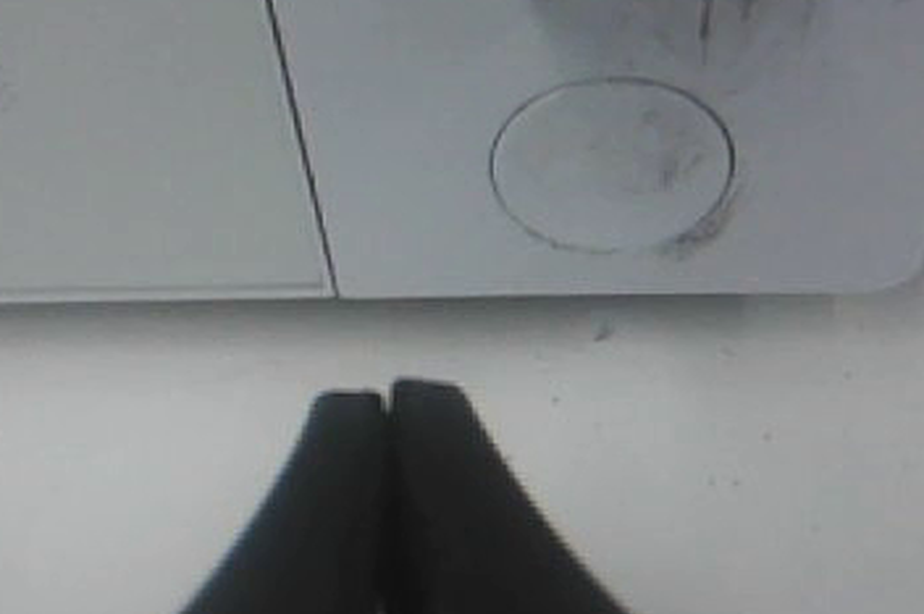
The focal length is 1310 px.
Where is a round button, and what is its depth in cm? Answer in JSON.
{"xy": [610, 161], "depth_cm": 19.7}
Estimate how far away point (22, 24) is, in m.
0.194
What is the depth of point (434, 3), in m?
0.181
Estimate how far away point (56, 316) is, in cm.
25.4
